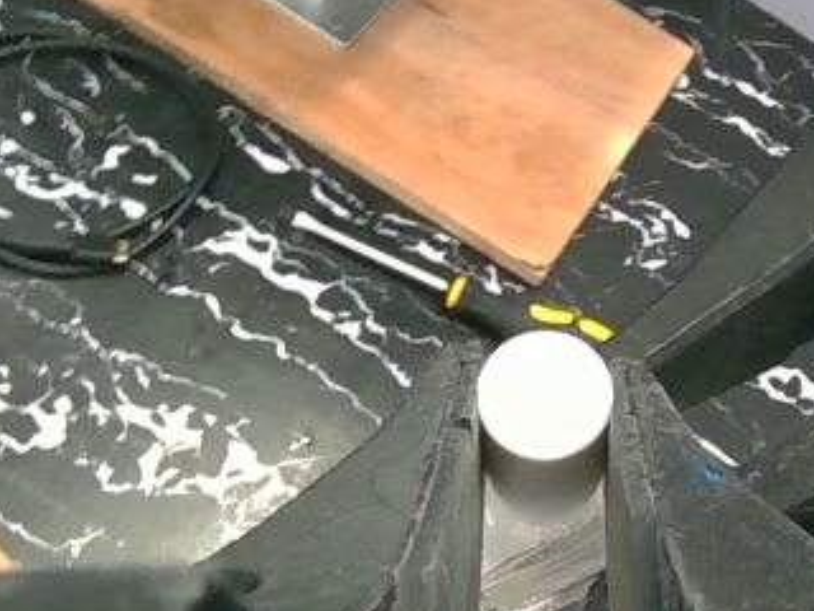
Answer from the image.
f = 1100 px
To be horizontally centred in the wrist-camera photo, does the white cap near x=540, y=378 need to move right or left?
Left
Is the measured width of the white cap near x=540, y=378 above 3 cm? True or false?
False
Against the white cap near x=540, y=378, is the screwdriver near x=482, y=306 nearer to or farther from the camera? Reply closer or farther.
Farther
